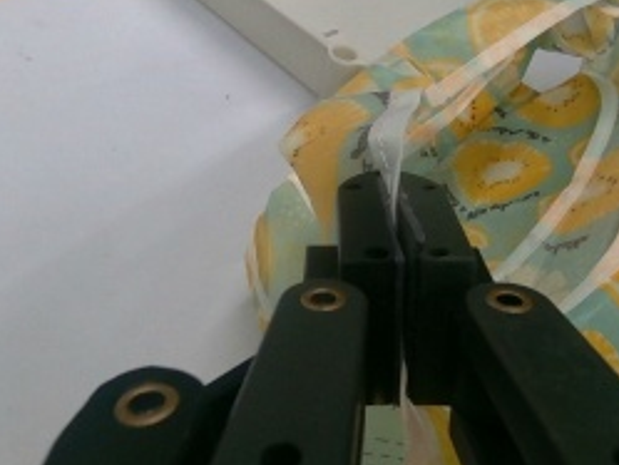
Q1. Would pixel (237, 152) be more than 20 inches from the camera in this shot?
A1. No.

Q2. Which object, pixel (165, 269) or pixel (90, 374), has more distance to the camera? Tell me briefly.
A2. Pixel (165, 269).

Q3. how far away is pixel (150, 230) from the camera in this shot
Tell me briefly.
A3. Maybe 9.2 inches.

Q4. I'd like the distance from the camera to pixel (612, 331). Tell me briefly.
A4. 5.5 inches from the camera.

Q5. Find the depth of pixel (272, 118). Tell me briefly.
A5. Roughly 11.4 inches.

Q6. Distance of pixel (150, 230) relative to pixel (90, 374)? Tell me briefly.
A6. Straight line: 2.6 inches.

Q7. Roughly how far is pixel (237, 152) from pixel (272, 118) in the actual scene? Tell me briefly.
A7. I'd say 1.3 inches.

